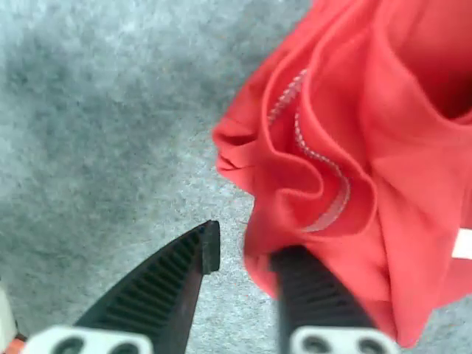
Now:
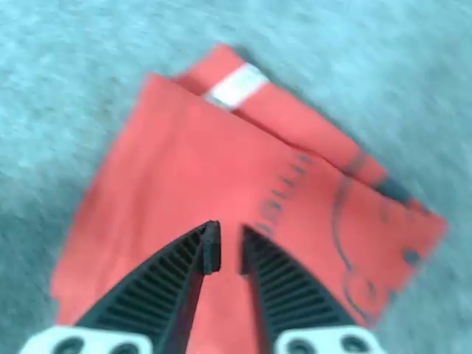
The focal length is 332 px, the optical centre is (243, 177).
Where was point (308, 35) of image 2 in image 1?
out of view
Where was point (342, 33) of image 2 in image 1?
out of view
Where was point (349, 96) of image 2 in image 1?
out of view
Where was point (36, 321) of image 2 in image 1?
[126, 214]
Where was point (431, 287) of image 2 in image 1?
out of view
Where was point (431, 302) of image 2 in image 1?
out of view
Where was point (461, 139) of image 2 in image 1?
out of view
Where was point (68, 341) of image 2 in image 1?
on the gripper
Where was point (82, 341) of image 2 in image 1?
on the gripper
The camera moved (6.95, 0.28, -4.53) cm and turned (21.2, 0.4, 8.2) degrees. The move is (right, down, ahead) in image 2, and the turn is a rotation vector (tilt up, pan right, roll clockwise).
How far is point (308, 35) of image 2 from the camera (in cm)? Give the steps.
In image 1: out of view, so can't triangulate
Depth by eye: about 18.1 cm
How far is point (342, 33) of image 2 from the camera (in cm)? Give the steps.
In image 1: out of view, so can't triangulate
Depth by eye: about 18.2 cm
